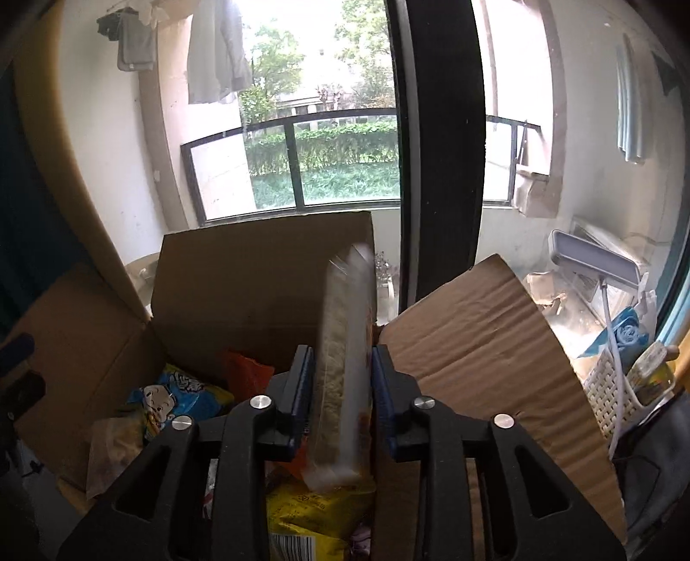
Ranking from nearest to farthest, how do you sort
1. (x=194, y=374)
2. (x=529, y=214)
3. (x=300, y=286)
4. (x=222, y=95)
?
(x=300, y=286) → (x=194, y=374) → (x=222, y=95) → (x=529, y=214)

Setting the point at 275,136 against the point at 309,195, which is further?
the point at 309,195

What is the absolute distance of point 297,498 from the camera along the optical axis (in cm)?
13.6

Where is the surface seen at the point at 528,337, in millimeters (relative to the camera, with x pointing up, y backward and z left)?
(-29, -111, -98)

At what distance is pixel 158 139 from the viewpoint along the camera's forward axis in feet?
4.061

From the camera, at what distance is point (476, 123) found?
0.177m

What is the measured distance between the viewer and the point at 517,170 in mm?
1466

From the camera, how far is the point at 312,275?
0.248 meters

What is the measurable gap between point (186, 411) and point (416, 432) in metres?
0.230

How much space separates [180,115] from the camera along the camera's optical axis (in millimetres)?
1285

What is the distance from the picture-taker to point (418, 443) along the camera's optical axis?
6.5 cm

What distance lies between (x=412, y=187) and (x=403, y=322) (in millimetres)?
134

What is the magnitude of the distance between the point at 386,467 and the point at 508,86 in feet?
6.779

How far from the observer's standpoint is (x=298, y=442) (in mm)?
71

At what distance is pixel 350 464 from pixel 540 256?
2.246 meters

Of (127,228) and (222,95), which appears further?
(127,228)

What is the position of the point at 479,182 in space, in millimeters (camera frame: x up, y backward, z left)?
(91, -207, -127)

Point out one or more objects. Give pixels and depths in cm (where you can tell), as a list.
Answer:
- clear-wrapped cracker packet [345, 358]
- open brown cardboard box [262, 280]: 25.3 cm
